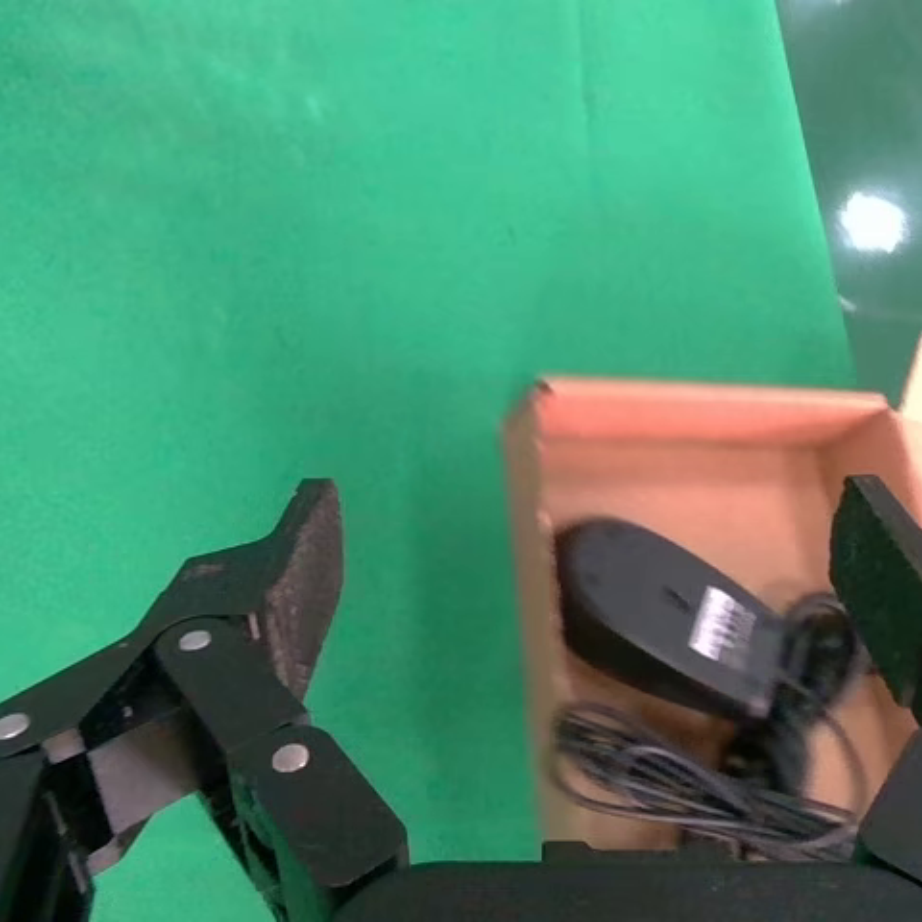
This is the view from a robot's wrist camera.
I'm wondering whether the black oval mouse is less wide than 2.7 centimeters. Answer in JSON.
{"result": false}
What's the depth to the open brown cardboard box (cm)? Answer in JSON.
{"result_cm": 32.3}
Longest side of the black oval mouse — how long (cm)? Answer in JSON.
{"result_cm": 9.9}
